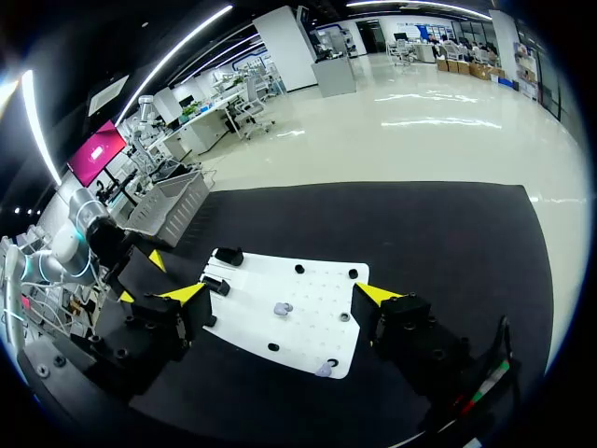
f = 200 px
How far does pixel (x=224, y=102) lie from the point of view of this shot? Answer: ~294.2 cm.
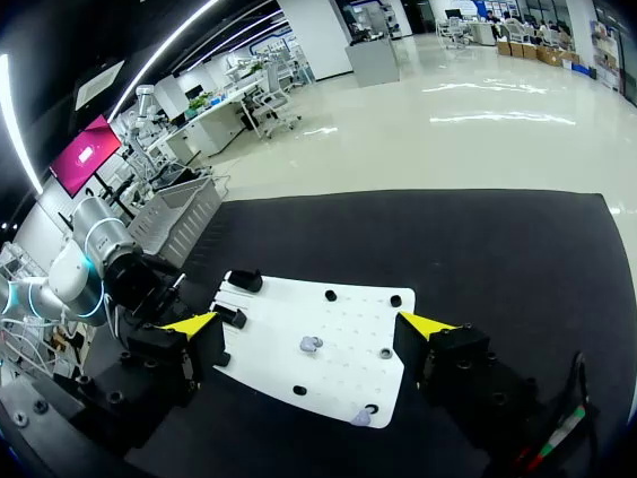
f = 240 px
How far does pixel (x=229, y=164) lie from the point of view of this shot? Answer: ~301.5 cm.
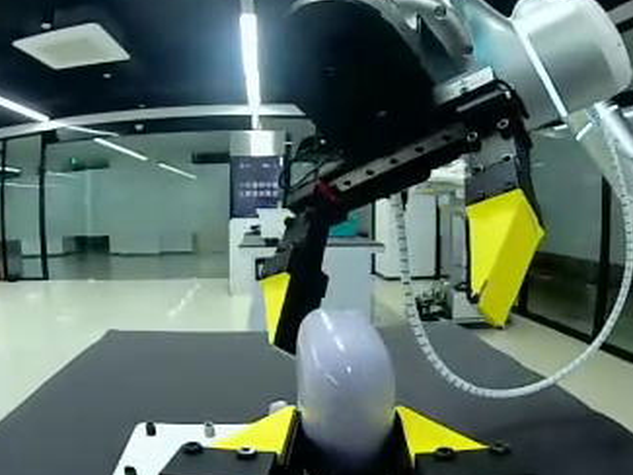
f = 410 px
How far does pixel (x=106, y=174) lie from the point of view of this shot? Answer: ~505.4 cm.
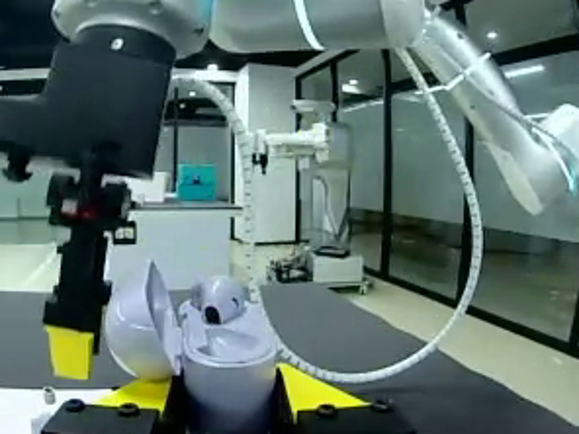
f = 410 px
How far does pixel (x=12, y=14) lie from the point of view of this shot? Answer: ~303.5 cm.
